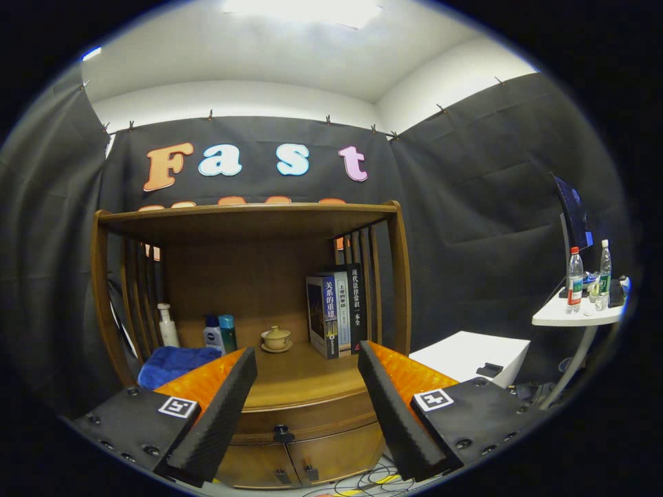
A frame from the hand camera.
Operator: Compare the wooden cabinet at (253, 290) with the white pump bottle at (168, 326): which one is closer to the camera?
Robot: The nearer one is the white pump bottle.
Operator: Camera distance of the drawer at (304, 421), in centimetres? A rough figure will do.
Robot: The camera is 30 centimetres from the drawer at (304, 421).
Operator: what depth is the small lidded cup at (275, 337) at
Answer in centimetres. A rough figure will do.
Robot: About 57 centimetres from the camera.
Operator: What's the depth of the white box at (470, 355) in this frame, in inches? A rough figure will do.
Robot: About 24 inches.
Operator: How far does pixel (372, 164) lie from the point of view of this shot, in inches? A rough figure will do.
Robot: I'd estimate 56 inches.
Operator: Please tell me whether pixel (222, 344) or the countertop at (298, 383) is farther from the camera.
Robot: Pixel (222, 344) is further.
